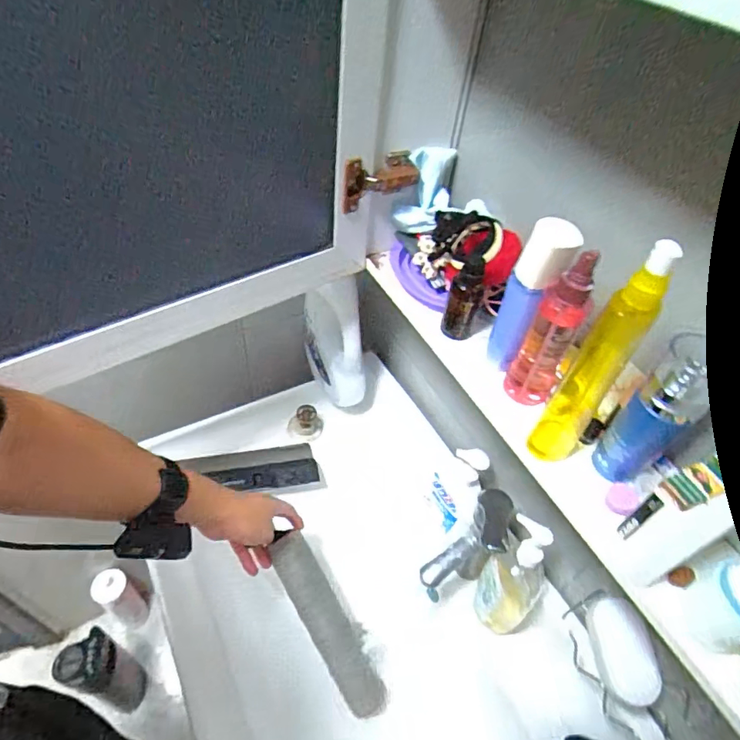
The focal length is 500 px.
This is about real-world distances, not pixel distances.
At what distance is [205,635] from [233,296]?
19.45 inches

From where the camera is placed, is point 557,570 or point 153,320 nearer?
point 153,320

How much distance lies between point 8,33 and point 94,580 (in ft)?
3.933

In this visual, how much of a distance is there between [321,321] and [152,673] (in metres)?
1.085

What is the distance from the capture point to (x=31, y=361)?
448mm

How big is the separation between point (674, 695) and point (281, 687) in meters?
0.486

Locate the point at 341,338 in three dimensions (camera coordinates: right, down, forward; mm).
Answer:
(-45, -49, 781)

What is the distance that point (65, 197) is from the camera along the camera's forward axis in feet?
1.131

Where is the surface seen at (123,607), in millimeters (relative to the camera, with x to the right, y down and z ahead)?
(-634, 610, 1289)

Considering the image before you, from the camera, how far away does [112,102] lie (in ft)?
0.892

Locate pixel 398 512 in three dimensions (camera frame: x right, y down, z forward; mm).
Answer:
(50, 246, 862)

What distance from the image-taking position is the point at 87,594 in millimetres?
1134

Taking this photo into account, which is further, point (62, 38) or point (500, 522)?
point (500, 522)

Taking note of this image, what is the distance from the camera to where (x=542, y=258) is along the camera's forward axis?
1.392 feet

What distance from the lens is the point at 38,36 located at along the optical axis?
22.3 centimetres

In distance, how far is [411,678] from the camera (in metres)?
0.721

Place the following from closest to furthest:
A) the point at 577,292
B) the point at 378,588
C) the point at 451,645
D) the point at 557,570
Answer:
1. the point at 577,292
2. the point at 557,570
3. the point at 451,645
4. the point at 378,588

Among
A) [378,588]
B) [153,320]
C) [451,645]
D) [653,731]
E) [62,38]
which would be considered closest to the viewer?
[62,38]

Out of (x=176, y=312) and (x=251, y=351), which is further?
(x=251, y=351)

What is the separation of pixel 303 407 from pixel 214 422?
0.499 ft

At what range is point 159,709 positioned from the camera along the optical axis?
1.213 metres

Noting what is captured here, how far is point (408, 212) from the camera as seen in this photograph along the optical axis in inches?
23.74

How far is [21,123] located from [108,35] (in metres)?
0.105
